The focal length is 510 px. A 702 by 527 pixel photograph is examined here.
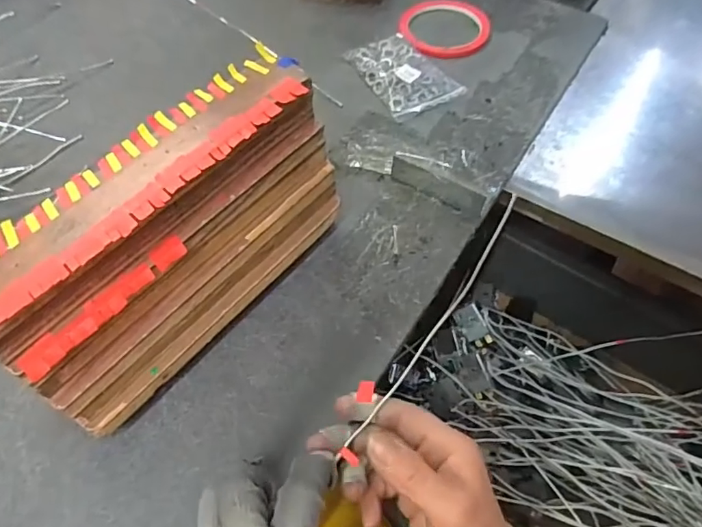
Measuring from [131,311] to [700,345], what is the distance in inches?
26.26

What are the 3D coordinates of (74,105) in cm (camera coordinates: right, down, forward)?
(-28.0, -15.9, 50.4)

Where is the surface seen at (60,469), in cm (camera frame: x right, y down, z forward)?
(-19.6, 13.9, 32.5)

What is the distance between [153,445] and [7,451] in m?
0.10

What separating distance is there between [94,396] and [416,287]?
240mm

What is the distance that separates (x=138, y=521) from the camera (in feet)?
1.02

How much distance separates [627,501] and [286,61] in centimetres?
54.6

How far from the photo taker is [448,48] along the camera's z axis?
553 millimetres

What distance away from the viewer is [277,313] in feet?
1.28

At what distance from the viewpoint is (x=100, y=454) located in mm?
329

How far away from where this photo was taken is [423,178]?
0.44 meters

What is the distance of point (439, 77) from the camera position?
1.706 ft

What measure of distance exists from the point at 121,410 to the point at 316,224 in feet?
0.63

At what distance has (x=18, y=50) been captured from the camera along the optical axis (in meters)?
0.55

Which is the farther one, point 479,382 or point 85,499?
point 479,382

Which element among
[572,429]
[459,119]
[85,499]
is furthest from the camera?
[572,429]

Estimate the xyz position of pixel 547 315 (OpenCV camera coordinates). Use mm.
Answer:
(306, 83, 812)

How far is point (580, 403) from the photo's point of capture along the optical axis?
1.920 feet

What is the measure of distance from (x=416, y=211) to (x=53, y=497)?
1.130 ft

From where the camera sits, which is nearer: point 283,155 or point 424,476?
point 424,476

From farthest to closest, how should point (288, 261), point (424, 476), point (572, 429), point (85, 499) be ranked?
1. point (572, 429)
2. point (288, 261)
3. point (85, 499)
4. point (424, 476)

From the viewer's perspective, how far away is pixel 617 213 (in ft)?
8.65

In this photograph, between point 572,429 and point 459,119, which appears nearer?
point 459,119
